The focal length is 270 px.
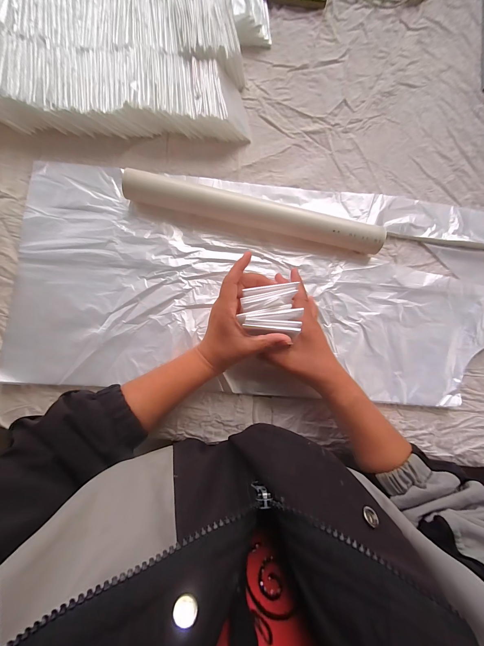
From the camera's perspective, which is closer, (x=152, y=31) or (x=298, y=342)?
(x=298, y=342)

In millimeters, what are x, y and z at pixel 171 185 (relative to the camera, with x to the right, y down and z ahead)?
(-97, -190, 369)

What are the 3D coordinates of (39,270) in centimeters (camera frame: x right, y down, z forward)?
(-27.2, -7.0, 36.0)

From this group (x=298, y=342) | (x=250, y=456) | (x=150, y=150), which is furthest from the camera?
(x=150, y=150)

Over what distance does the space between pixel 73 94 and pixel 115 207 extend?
5.75 inches

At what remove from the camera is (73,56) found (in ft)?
1.168

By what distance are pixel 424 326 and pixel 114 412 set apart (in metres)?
0.422

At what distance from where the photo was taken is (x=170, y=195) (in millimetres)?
371

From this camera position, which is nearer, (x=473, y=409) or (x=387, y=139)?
(x=473, y=409)

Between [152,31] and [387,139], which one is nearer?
[152,31]

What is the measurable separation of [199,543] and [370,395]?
31.2 cm

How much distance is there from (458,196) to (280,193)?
28.9cm

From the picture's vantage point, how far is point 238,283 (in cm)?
30.7

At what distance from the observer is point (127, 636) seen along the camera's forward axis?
4.33 inches

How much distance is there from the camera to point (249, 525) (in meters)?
0.154

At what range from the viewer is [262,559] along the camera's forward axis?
0.190m

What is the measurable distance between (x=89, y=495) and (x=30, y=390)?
233mm

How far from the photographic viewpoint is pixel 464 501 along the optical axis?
26.5 cm

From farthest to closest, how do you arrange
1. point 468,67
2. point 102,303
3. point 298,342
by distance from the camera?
1. point 468,67
2. point 102,303
3. point 298,342

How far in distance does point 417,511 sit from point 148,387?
30.1cm

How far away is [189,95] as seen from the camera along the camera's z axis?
1.208 ft

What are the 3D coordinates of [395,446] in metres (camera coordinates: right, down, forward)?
(0.171, 0.137, 0.298)

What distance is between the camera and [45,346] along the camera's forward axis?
349mm
